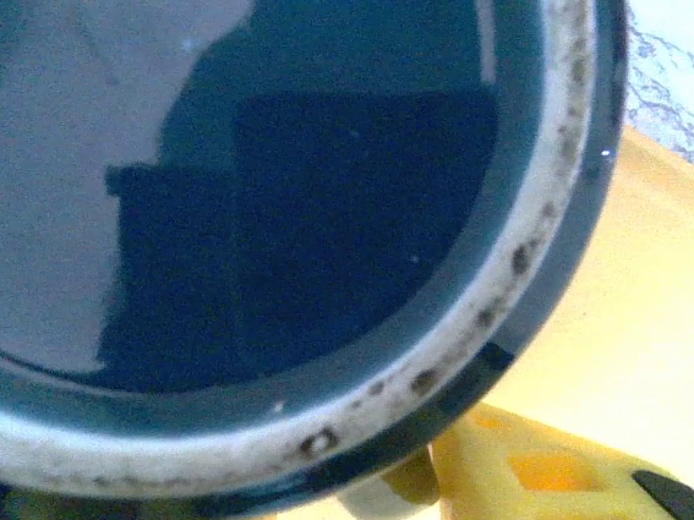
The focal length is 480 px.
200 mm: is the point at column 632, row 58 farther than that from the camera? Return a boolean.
False
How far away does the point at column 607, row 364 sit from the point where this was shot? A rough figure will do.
134 mm
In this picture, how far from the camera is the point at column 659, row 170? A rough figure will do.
128 mm
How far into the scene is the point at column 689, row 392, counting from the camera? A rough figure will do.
137 mm
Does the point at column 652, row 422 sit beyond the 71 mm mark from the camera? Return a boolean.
True
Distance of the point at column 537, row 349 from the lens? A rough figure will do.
132 mm
